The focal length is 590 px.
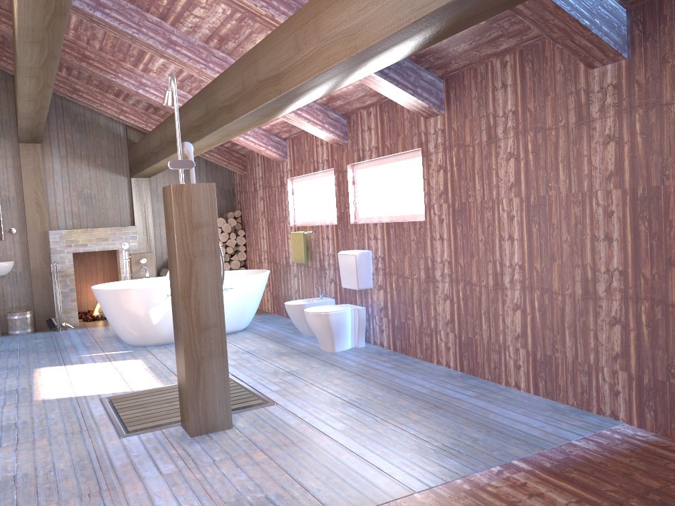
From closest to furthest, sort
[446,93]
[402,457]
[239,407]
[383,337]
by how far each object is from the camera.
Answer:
1. [402,457]
2. [239,407]
3. [446,93]
4. [383,337]

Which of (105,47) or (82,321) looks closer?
(105,47)

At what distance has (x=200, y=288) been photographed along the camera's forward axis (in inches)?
136

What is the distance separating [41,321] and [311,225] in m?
3.98

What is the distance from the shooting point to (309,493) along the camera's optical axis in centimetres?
265

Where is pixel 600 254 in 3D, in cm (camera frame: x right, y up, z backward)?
(148, -1, -332)

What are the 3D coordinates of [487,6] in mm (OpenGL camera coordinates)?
(558, 919, -2205)

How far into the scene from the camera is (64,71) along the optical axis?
7.28 meters

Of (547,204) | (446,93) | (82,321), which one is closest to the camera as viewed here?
(547,204)

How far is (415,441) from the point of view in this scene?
3184 mm

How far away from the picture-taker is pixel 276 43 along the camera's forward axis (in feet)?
11.6

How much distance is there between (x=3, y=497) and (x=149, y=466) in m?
0.67

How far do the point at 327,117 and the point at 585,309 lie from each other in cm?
317

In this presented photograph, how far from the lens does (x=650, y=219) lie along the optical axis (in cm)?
303

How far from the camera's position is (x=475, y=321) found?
4.30 meters

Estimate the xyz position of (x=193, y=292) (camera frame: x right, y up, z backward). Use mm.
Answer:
(-839, -229, -3439)

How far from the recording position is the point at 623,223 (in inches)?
125

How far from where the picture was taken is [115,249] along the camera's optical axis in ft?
26.9

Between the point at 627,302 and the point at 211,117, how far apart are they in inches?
132

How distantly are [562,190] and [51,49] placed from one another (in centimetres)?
340

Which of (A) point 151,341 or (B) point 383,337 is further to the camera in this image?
(A) point 151,341

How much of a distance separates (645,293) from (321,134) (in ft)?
11.5

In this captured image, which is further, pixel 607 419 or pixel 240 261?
pixel 240 261
